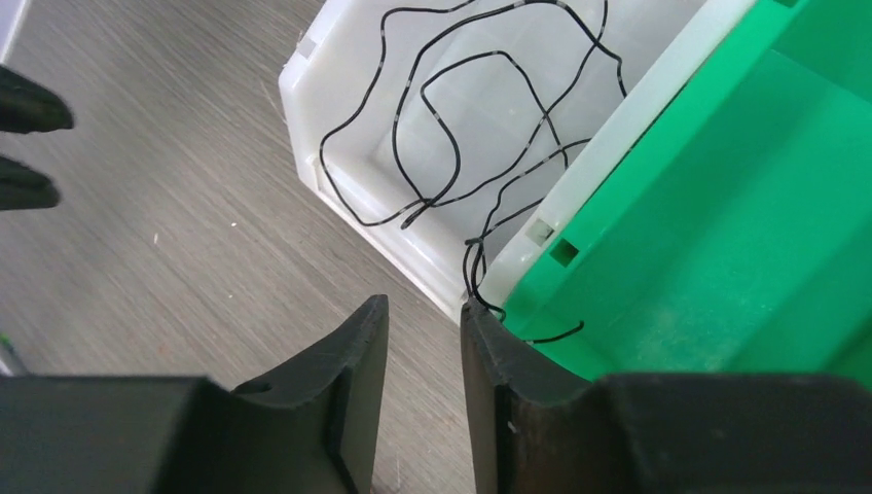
Question: Is the green rectangular plastic bin seen at column 706, row 262 less than 6.5 centimeters from the gripper's fingertips?
Answer: No.

Question: how much do we shift the wrist sideways to center the fingers on the white rectangular plastic bin seen at column 488, row 110
I need it in centimetres.
Answer: 3.3 right

Question: If we only count the gripper's forward direction, how far is the white rectangular plastic bin seen at column 488, row 110 from the fingertips, in centimetres?
Answer: 11.5

